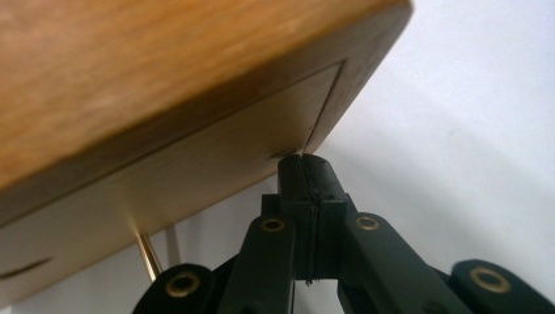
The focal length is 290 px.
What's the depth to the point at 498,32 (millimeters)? Its depth is about 163 mm.
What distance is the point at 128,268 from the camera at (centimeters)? Somewhere near 13.7 cm.
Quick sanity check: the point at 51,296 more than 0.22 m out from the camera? no
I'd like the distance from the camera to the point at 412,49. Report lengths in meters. 0.169 m from the camera.
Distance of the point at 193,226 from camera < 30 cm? yes
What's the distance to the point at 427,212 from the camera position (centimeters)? Somewhere near 12.3 cm.
